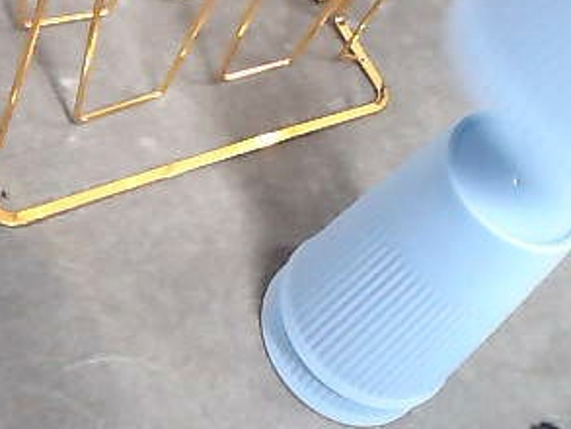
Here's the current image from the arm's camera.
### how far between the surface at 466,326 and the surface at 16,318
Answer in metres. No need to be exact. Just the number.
0.17

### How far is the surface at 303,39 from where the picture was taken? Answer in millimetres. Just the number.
474

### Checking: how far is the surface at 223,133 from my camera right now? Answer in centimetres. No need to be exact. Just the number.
42

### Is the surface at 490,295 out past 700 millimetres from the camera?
No

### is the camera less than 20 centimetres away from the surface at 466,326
No

